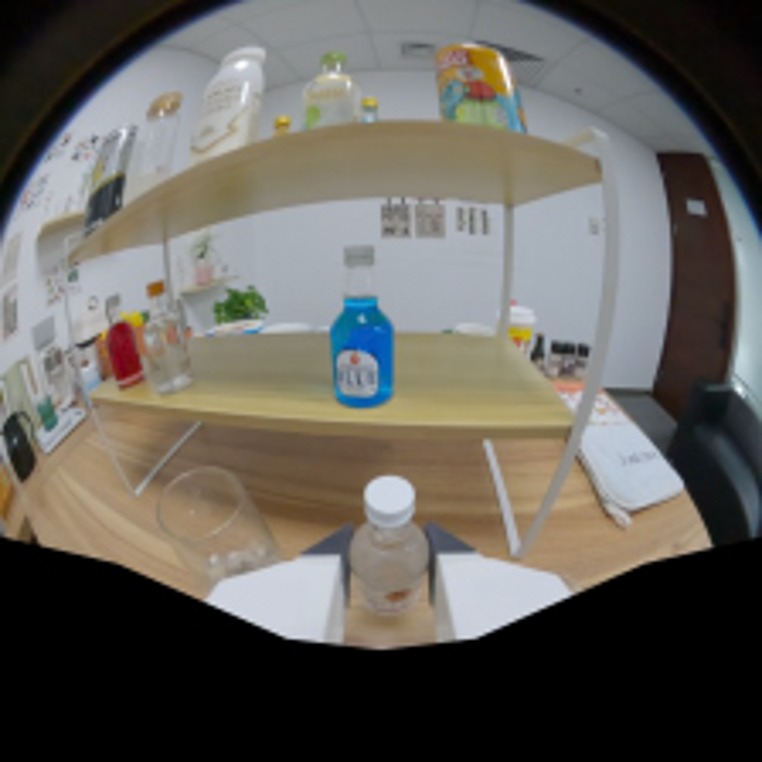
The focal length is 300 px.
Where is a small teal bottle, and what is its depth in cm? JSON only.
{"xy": [362, 338], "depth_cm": 16.9}
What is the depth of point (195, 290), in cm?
119.0
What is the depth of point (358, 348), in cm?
17.1
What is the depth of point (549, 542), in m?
0.238
